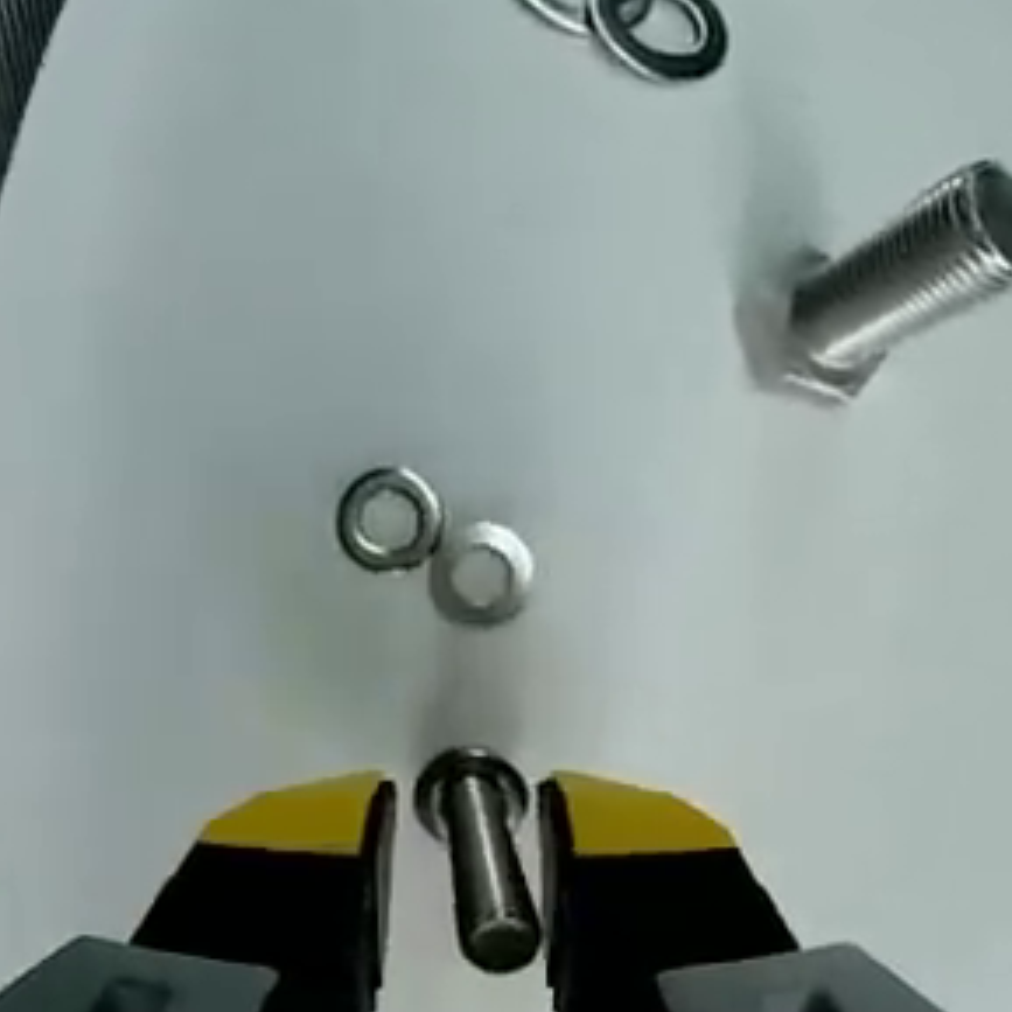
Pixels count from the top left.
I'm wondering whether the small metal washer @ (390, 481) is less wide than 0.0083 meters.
No.
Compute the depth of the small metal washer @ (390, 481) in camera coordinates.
14.3 centimeters.
